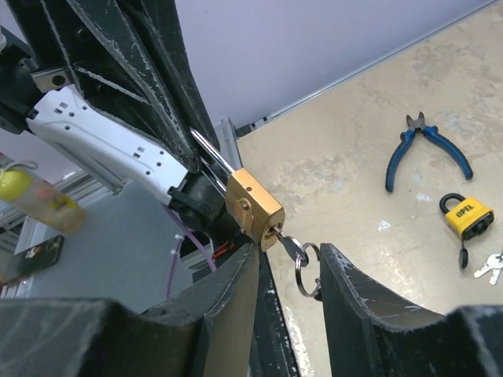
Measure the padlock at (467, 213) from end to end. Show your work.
Real size: about 6.8 cm
Edge pixels: (449, 193), (483, 232)
Apparent size = sqrt((483 - 449)^2 + (232 - 193)^2) = 52 px
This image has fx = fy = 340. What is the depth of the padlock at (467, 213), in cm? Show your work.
Depth = focal length * real size / apparent size = 340 * 6.8 / 52 = 44.5 cm
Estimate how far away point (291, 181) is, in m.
0.60
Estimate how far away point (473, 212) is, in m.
0.42
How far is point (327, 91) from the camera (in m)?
0.71
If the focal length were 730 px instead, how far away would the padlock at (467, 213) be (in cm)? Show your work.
Depth = focal length * real size / apparent size = 730 * 6.8 / 52 = 95.5 cm
